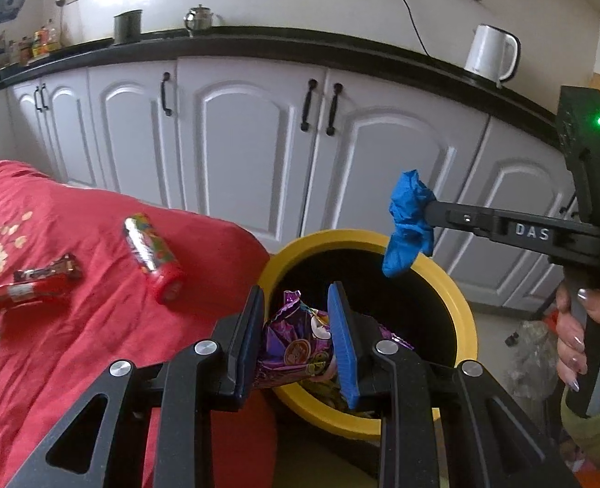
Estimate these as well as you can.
What distance is point column 285, row 111 from the camera at (cm)? Format: JSON -> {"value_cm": 61.9}
I'd like the distance from the camera to point column 484, row 166. Report lengths in cm. Format: JSON -> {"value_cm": 57.6}
30 centimetres — is point column 413, row 81 closer than that to the camera? Format: JSON -> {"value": false}
i need the depth for point column 139, row 82
Report lengths in cm. Format: JSON -> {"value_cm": 62.4}
How much is the distance from point column 400, row 27 to point column 413, row 81 (cm)? Format: JSON -> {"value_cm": 59.2}
